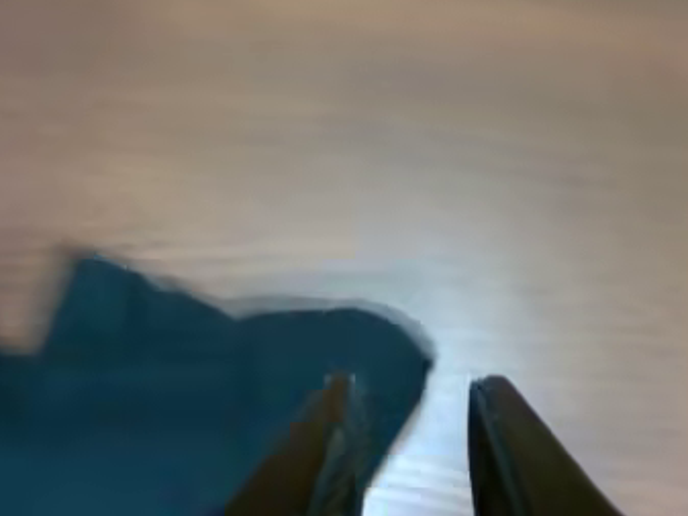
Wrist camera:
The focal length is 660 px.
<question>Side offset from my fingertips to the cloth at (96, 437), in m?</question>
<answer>Estimate: 0.186 metres left.</answer>
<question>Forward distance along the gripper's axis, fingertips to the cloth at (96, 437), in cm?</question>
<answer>I'd say 20.9 centimetres.</answer>
